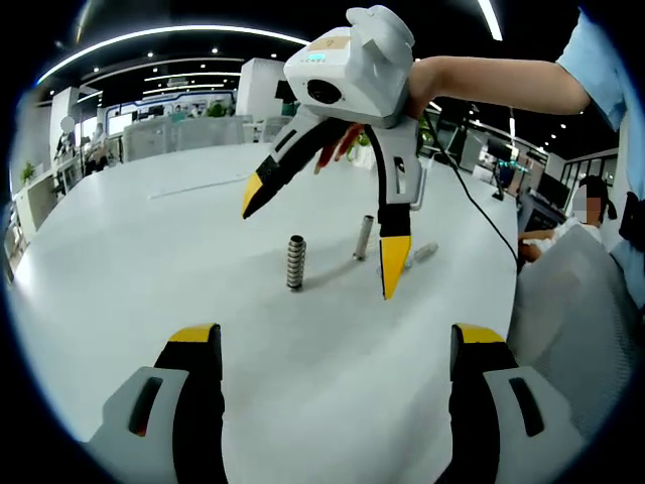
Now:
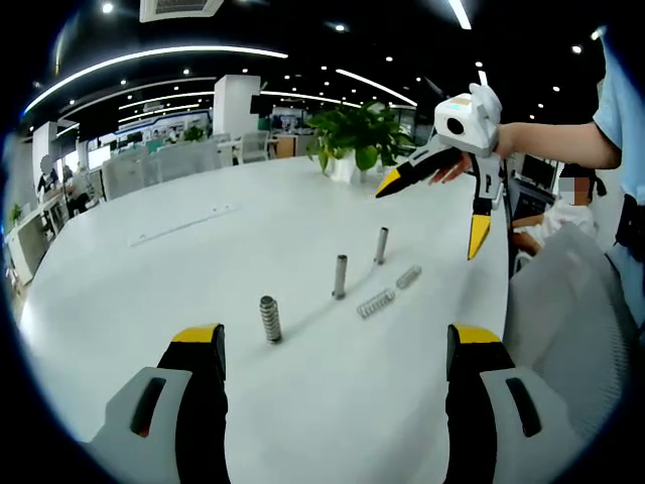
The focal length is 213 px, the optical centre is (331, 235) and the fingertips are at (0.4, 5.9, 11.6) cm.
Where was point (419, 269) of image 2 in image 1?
[436, 247]
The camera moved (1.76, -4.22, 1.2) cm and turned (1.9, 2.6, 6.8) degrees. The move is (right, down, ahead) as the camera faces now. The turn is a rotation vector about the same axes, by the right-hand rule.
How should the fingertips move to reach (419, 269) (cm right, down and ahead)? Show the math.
Match in image 1: (436, 247)
Lens distortion: too large to triangulate
Depth by eye: about 29.9 cm
Right of the camera: about 13.4 cm
Down from the camera: about 5.2 cm
From the fingertips = (right, down, depth) - fingertips = (13.4, 5.2, 29.9) - (0.4, 5.9, 11.6) = (13.0, -0.7, 18.3) cm
Would closing now pinch that exact spot? no
